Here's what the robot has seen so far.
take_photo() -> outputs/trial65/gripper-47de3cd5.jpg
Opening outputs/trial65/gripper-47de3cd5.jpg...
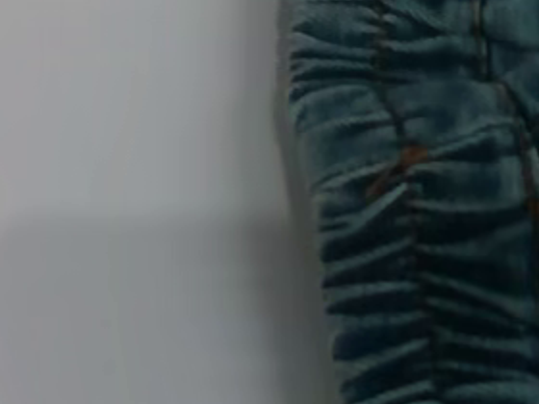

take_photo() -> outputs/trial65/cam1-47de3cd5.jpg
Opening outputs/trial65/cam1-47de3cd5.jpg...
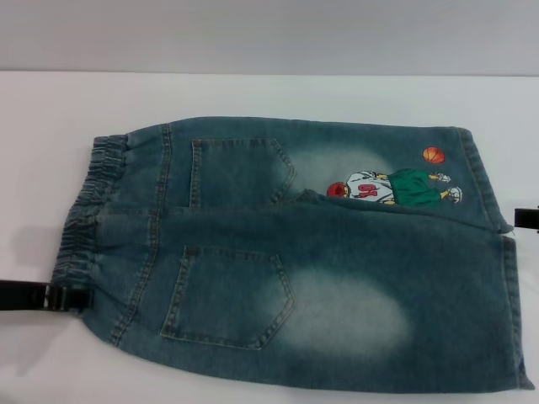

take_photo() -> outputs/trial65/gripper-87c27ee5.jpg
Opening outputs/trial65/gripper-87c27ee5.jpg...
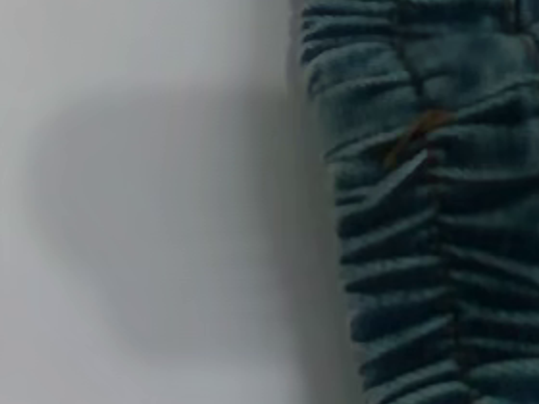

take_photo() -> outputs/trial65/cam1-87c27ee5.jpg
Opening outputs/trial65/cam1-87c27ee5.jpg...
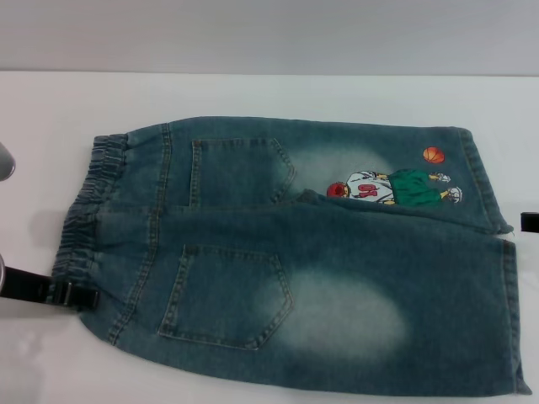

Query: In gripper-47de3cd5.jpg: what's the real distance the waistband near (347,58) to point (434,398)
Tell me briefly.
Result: About 7.9 cm apart.
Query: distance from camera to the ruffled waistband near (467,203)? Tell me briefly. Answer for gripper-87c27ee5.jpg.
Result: It's roughly 22.7 cm from the lens.
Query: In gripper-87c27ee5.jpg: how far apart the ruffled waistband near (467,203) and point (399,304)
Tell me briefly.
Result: About 2.4 cm.
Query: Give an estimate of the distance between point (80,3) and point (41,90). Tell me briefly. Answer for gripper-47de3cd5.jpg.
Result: approx 2.5 cm
